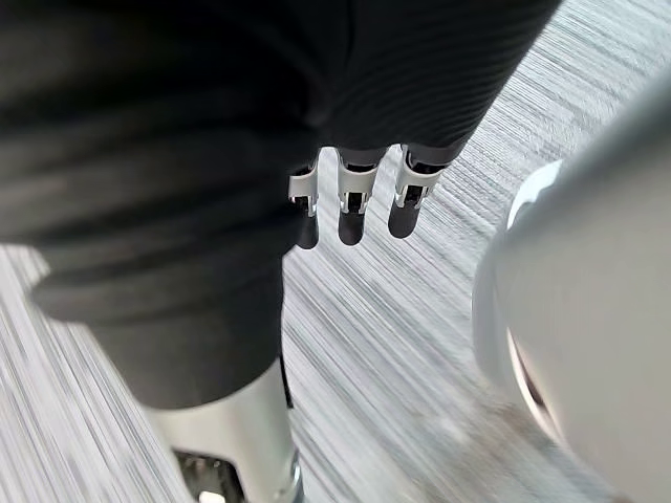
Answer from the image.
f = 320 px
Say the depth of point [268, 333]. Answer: approx. 0.07m
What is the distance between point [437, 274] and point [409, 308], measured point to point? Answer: approx. 0.08m
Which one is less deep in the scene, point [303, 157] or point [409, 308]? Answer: point [303, 157]
